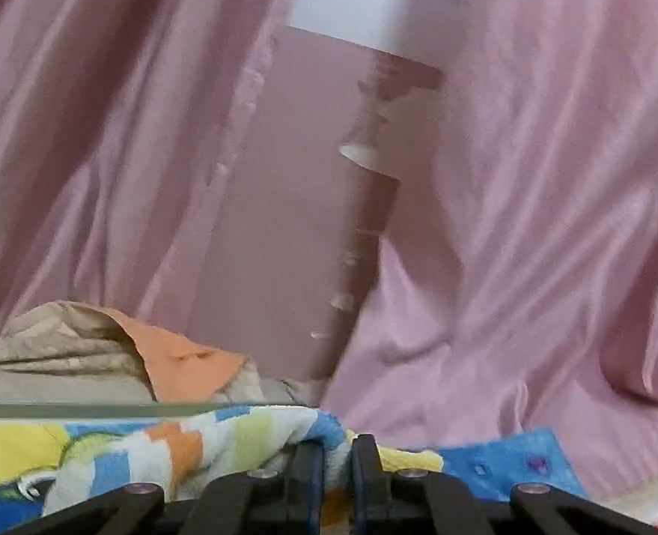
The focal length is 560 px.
The camera sees the spot at [370, 389] at a depth of 56cm.
The camera sees the spot at [439, 292] at a depth of 57cm.
The camera sees the spot at [517, 353] at a depth of 63cm.
